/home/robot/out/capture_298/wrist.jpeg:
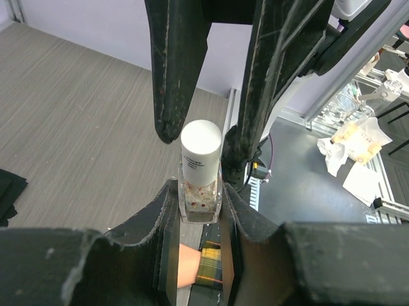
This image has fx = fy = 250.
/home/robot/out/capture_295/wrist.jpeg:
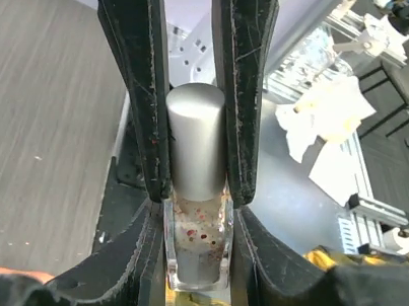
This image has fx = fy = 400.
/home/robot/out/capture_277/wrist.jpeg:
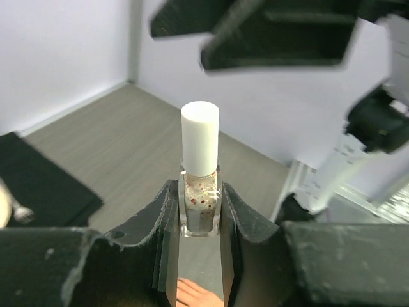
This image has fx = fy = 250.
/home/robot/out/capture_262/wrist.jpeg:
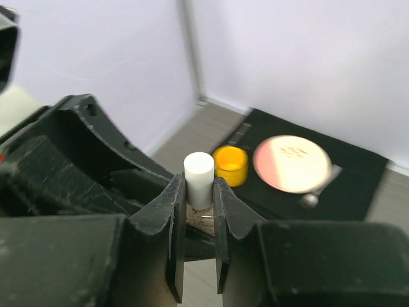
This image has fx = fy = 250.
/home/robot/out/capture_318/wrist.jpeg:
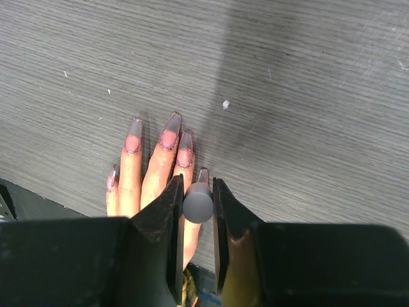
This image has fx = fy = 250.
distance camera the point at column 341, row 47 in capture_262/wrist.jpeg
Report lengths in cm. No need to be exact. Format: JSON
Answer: {"result_cm": 60}
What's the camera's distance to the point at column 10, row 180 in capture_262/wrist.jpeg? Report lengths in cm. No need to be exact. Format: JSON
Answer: {"result_cm": 10}
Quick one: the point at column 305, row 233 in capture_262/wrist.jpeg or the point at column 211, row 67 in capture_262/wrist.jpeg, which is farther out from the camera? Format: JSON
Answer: {"result": "point at column 211, row 67 in capture_262/wrist.jpeg"}
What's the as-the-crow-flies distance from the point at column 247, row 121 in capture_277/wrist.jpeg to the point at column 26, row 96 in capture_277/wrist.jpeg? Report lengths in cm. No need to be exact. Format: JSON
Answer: {"result_cm": 68}
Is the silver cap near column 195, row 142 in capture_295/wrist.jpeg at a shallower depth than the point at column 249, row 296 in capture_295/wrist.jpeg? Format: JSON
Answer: {"result": false}
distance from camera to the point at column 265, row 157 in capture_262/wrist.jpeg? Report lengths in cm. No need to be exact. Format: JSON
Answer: {"result_cm": 76}
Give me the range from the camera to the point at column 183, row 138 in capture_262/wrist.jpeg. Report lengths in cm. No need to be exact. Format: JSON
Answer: {"result_cm": 88}
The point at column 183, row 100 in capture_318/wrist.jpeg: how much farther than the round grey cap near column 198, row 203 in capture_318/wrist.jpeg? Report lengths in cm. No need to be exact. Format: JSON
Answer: {"result_cm": 3}
